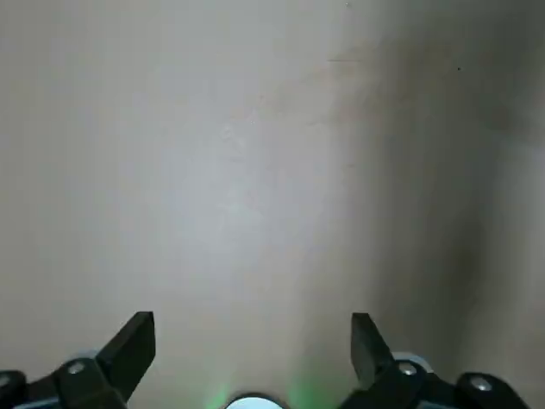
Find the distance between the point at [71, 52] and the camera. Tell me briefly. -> The z-distance from the camera to the point at [71, 52] is 0.534 metres.
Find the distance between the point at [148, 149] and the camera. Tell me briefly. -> The z-distance from the camera to the point at [148, 149] is 0.565 metres.
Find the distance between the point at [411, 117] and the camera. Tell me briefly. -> The z-distance from the camera to the point at [411, 117] is 0.521 metres.
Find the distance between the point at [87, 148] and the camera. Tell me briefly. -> The z-distance from the camera to the point at [87, 148] is 0.572 metres.
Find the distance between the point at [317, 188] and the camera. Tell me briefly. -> The z-distance from the camera to the point at [317, 188] is 0.560 metres.
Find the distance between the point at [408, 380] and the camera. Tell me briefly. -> The z-distance from the camera to the point at [408, 380] is 0.090 metres.
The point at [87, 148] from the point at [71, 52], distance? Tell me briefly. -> Measured point to point, the point at [87, 148] and the point at [71, 52] are 0.153 metres apart.
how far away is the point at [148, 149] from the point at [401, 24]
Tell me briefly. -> Going straight from the point at [401, 24] to the point at [148, 149] covers 0.440 metres.
